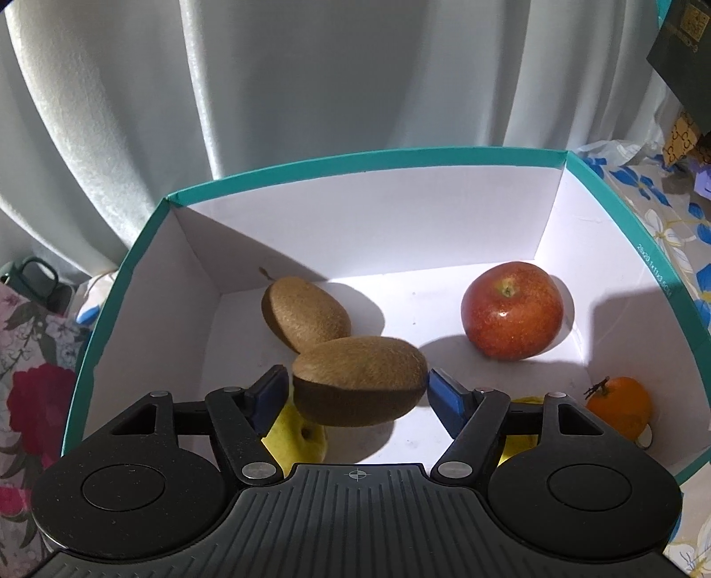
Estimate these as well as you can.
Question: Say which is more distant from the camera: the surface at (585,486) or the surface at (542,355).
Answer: surface at (542,355)

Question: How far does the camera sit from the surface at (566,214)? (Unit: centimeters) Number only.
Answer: 20.4

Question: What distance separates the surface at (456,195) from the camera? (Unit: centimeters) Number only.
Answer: 21.2

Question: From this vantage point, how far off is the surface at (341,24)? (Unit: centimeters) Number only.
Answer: 21.6

